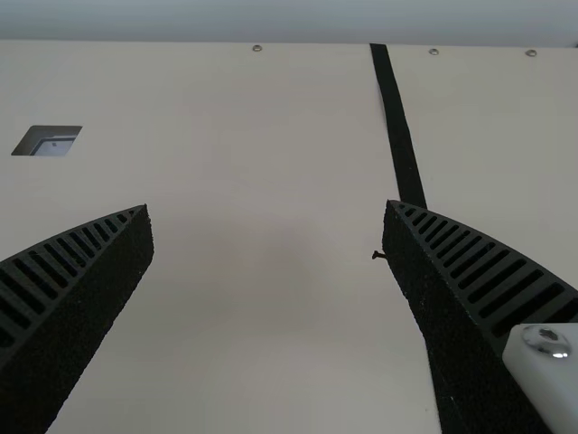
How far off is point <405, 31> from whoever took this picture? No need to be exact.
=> roughly 22 in
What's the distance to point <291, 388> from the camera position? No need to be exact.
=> roughly 10 in
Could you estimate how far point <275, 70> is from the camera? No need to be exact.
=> roughly 19 in
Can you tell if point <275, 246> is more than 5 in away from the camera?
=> yes
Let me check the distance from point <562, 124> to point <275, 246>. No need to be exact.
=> roughly 15 in
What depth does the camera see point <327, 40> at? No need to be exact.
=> roughly 22 in
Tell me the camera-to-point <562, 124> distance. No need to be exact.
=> roughly 16 in
